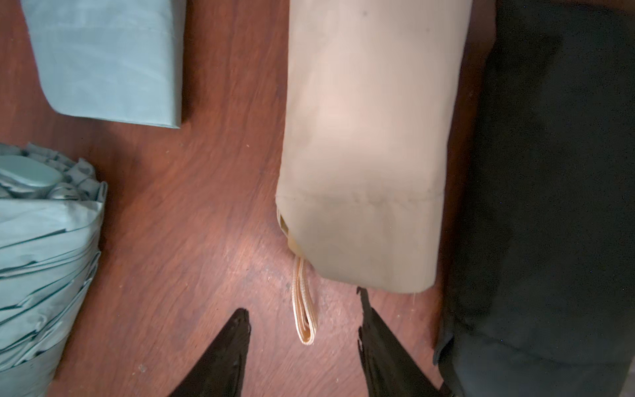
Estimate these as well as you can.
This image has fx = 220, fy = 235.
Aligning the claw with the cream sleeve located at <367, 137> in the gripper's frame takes 2.1 cm right and 6.9 cm up.
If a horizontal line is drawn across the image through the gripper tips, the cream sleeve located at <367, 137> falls above it.
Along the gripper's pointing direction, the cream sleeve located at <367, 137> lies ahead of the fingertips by 2.1 cm.
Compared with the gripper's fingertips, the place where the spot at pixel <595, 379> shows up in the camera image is lower.
